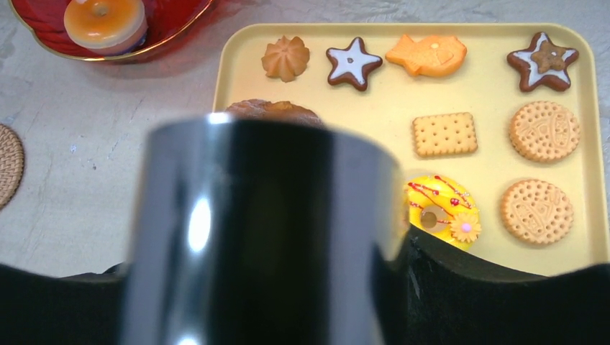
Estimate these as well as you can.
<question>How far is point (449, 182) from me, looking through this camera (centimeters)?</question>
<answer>around 22.2 cm</answer>
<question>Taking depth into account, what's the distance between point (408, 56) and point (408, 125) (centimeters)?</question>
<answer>around 5.8 cm</answer>
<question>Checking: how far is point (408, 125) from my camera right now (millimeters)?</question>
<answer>around 259 mm</answer>
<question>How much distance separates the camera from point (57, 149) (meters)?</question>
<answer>around 0.302 m</answer>
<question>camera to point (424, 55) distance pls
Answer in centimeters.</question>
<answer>around 25.4 cm</answer>
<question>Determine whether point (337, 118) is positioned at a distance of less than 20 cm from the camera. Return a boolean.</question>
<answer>false</answer>
